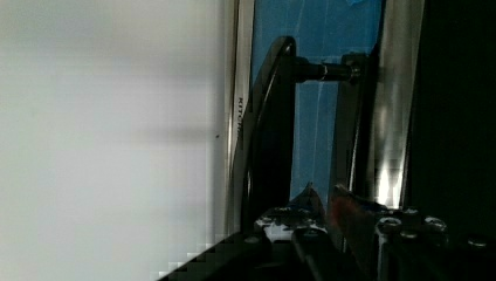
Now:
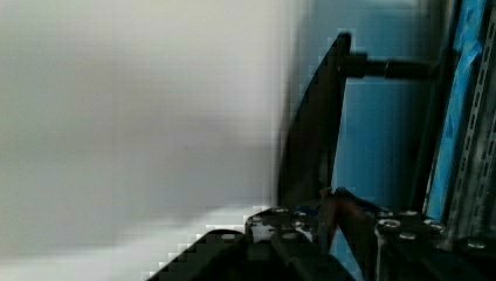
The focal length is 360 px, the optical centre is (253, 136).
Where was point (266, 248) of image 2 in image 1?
on the gripper
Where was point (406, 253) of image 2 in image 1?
on the gripper
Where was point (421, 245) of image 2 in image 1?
on the gripper
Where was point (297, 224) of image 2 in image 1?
on the gripper
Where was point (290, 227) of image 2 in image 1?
on the gripper
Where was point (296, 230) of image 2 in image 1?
on the gripper
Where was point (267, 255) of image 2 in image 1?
on the gripper
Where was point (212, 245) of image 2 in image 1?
on the gripper
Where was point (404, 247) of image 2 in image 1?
on the gripper
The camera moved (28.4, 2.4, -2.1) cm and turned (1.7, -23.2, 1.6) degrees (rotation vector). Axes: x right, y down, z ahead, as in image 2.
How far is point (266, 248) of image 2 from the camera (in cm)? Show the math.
In image 1: it moves with the camera, so can't triangulate
Estimated depth ≈ 11.2 cm
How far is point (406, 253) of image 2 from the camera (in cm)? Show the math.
In image 1: it moves with the camera, so can't triangulate
Estimated depth ≈ 10.7 cm
